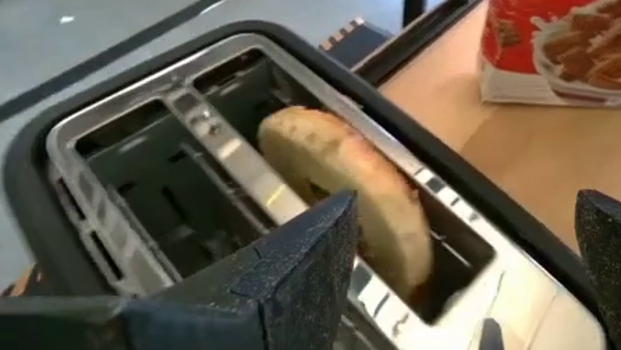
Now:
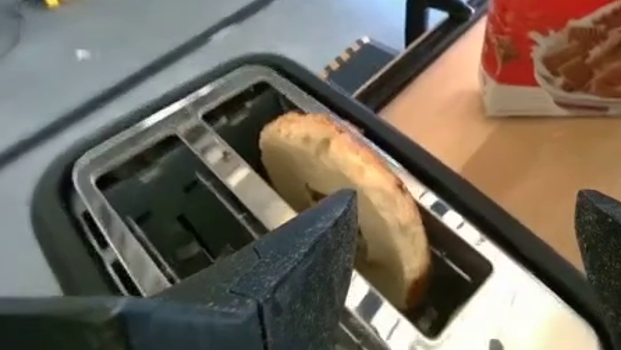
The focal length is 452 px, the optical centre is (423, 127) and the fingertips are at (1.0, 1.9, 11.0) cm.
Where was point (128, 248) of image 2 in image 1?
[109, 219]
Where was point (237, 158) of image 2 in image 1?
[228, 130]
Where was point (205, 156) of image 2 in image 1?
[193, 127]
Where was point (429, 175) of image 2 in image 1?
[428, 154]
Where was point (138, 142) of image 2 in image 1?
[121, 109]
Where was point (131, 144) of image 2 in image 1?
[113, 110]
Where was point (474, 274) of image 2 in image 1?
[473, 259]
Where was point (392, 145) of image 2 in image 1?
[392, 123]
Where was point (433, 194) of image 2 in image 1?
[430, 171]
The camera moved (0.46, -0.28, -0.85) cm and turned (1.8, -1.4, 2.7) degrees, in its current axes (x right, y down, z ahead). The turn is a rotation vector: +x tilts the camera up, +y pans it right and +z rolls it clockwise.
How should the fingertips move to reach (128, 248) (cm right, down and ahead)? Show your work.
Match in image 1: (109, 219)
Lens distortion: small
Corrected for the turn = (109, 219) rotated by (-1.8, 1.4, -2.7) degrees = (128, 247)
Disparity in y = 247 - 248 = -1 px, too small to triangulate
Depth ≈ 16.6 cm
Right of the camera ≈ -11.0 cm
Down from the camera ≈ 4.5 cm
Offset = (right, down, depth) - fingertips = (-11.0, 4.5, 16.6) - (1.0, 1.9, 11.0) = (-12.0, 2.6, 5.6) cm
Would the fingertips close on that exact spot? no
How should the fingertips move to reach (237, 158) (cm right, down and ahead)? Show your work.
Match in image 1: (228, 130)
Lens distortion: small
Corrected for the turn = (228, 130) rotated by (-1.8, 1.4, -2.7) degrees = (241, 153)
Disparity in y = 153 - 158 = -5 px, too small to triangulate
Depth ≈ 19.0 cm
Right of the camera = (x - centre x) * depth / focal length = (237 - 423) * 19.0 / 452 = -7.8 cm
Down from the camera = (y - centre y) * depth / focal length = (158 - 127) * 19.0 / 452 = 1.3 cm
Offset = (right, down, depth) - fingertips = (-7.8, 1.3, 19.0) - (1.0, 1.9, 11.0) = (-8.8, -0.6, 8.0) cm
Would the fingertips close on that exact spot? no
